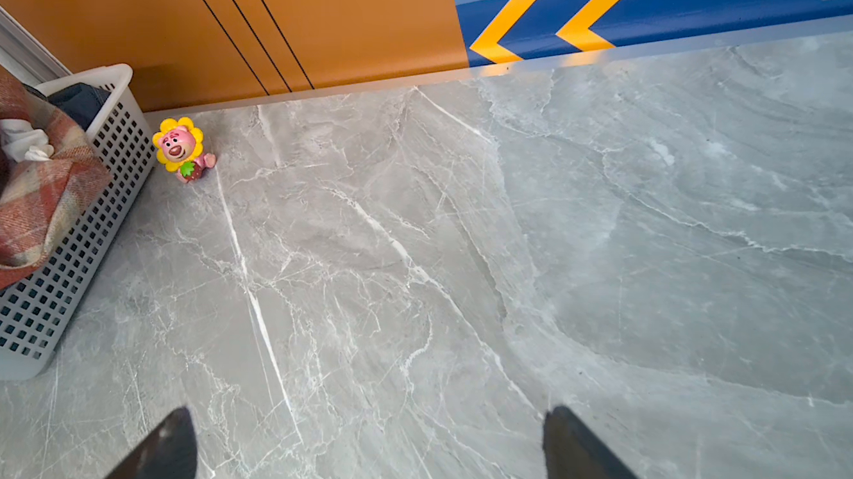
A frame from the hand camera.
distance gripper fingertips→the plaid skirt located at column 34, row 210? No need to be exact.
approx. 36 cm
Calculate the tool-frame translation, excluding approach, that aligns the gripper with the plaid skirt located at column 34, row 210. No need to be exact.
26 cm to the left / 8 cm down
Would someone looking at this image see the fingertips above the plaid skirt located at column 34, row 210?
no
